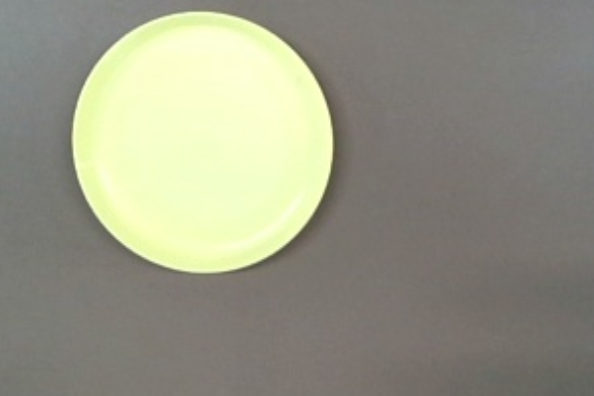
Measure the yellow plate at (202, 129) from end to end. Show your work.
True size: about 18.5 cm
Edge pixels: (110, 49), (295, 234)
Apparent size = sqrt((295 - 110)^2 + (234 - 49)^2) = 262 px
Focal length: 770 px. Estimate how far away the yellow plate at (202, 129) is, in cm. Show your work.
Distance = focal length * true size / apparent size = 770 * 18.5 / 262 = 54.4 cm
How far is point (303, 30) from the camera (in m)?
0.55
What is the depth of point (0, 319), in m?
0.58
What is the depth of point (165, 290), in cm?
58.1
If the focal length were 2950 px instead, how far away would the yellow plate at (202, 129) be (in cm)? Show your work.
Distance = focal length * true size / apparent size = 2950 * 18.5 / 262 = 208.3 cm
